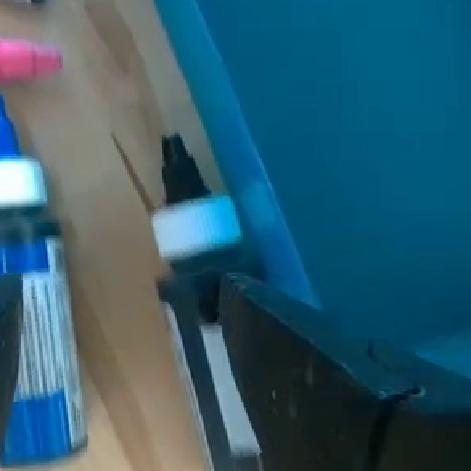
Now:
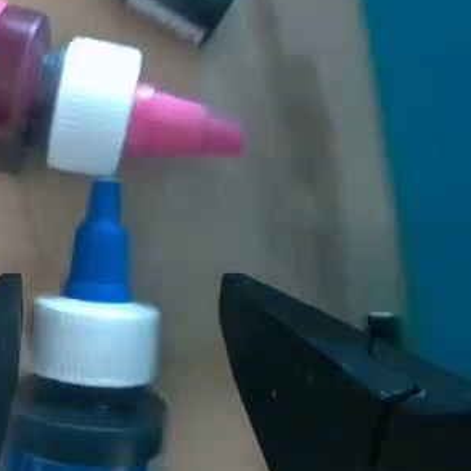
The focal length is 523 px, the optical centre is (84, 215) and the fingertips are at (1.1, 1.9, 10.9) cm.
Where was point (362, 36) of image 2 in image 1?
out of view
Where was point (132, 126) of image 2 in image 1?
out of view
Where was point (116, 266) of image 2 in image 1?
[9, 141]
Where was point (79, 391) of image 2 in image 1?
[0, 213]
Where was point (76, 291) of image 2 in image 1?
out of view
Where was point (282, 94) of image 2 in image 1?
[96, 22]
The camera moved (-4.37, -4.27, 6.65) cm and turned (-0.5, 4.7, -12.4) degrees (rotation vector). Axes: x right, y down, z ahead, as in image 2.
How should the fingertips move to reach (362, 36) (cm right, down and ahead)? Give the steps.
Match in image 1: out of view, so can't triangulate
Depth ≈ 12.6 cm
Right of the camera = (x − centre x) × depth ÷ focal length = (362 − 84) × 12.6 ÷ 523 = 6.7 cm
Down from the camera = (y − centre y) × depth ÷ focal length = (36 − 215) × 12.6 ÷ 523 = -4.3 cm
From the fingertips = (right, down, depth) − fingertips = (6.7, -4.3, 12.6) − (1.1, 1.9, 10.9) = (5.6, -6.2, 1.7) cm
Is that point where the fingertips would close? no
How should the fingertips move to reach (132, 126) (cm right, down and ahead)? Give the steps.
Match in image 1: out of view, so can't triangulate
Depth ≈ 10.5 cm
Right of the camera = (x − centre x) × depth ÷ focal length = (132 − 84) × 10.5 ÷ 523 = 1.0 cm
Down from the camera = (y − centre y) × depth ÷ focal length = (126 − 215) × 10.5 ÷ 523 = -1.8 cm
From the fingertips = (right, down, depth) − fingertips = (1.0, -1.8, 10.5) − (1.1, 1.9, 10.9) = (-0.1, -3.7, -0.4) cm
Is that point where the fingertips would close? no
